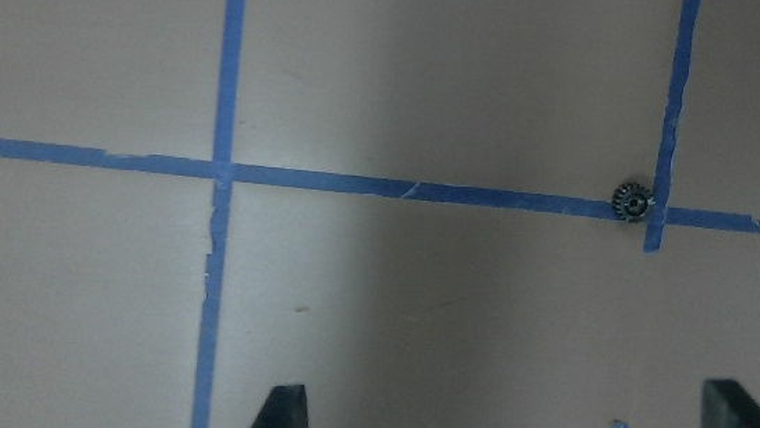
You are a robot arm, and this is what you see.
| move to the small black bearing gear at pixel (633, 200) in tool frame | right: 0.09 m, then up: 0.01 m, then forward: 0.20 m |
